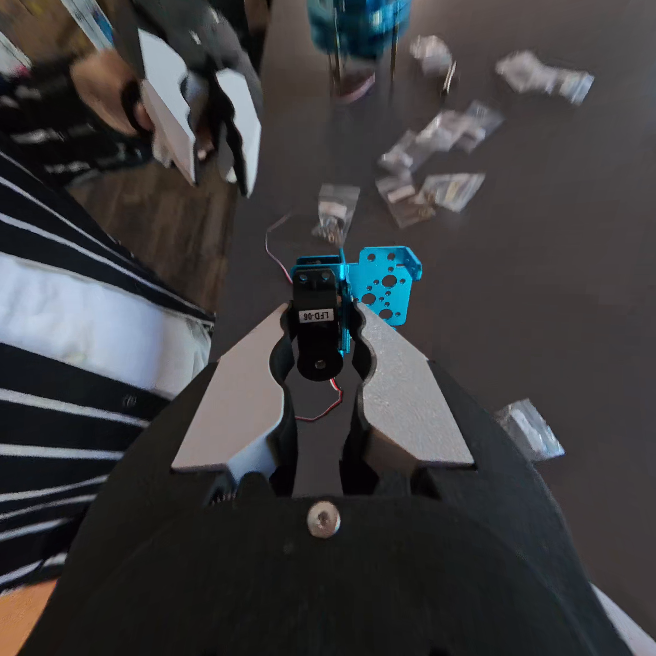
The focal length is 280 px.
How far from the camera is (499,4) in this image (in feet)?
1.25

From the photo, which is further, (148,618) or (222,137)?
(222,137)

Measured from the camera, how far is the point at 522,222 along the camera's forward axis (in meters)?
0.27

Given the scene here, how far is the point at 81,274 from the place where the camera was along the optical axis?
265 mm

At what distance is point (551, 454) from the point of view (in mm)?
194

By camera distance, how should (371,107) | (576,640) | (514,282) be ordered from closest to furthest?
(576,640)
(514,282)
(371,107)

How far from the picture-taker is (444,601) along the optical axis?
0.135 ft

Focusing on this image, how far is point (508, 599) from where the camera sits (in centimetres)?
4.1

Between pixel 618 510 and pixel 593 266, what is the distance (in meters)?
0.19

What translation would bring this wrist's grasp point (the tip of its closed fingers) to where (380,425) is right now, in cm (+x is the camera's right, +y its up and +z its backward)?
(1.5, -3.9, 8.1)

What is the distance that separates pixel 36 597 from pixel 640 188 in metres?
2.09

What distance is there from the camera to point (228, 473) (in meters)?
0.06

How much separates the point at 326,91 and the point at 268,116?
0.09 m

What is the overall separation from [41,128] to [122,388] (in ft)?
0.88

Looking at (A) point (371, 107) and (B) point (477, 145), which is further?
(A) point (371, 107)

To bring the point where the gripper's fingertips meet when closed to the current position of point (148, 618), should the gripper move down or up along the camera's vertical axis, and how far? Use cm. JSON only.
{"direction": "down", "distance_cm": 5.5}

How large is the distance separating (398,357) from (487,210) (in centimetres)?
26.2

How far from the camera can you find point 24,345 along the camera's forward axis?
216mm

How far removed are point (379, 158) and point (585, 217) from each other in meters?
0.21

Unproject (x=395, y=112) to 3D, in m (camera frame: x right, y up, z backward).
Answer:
(0.084, 0.267, -0.341)

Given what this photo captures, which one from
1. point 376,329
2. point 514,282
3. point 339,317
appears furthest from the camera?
point 514,282

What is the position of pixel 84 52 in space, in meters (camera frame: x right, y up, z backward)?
(-2.004, 2.274, -2.268)

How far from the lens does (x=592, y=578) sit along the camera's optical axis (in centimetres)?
18.0

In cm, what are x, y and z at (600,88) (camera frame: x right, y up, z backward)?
(30.6, 26.9, -30.9)

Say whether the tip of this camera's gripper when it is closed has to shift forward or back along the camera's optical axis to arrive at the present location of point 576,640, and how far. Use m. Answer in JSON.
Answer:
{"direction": "back", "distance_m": 0.115}

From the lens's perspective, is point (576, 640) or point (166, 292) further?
point (166, 292)

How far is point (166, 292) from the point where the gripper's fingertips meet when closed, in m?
0.31
